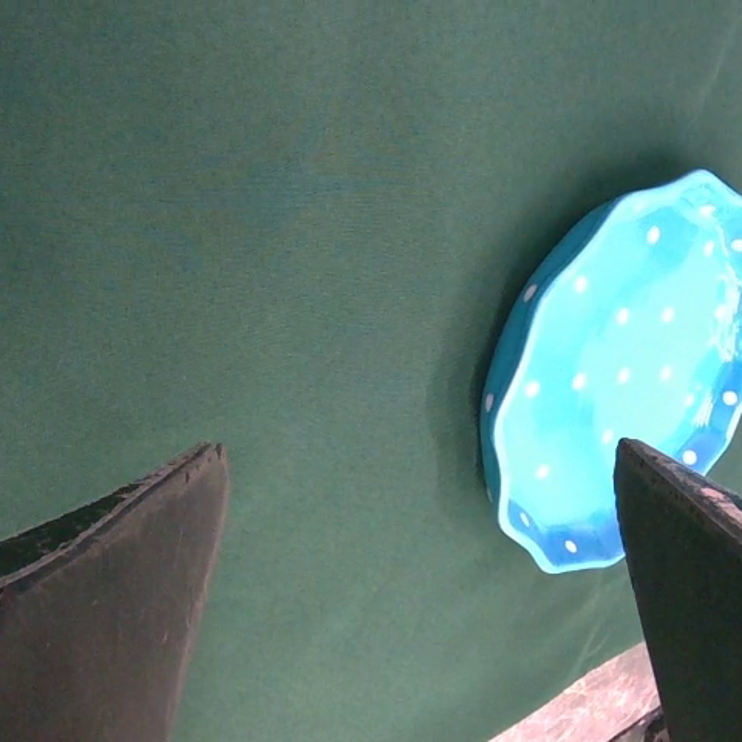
the plate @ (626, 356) offset from the jaw tips along pointing direction: 0.13 m.
hand lateral shift for the plate: Right by 0.10 m.
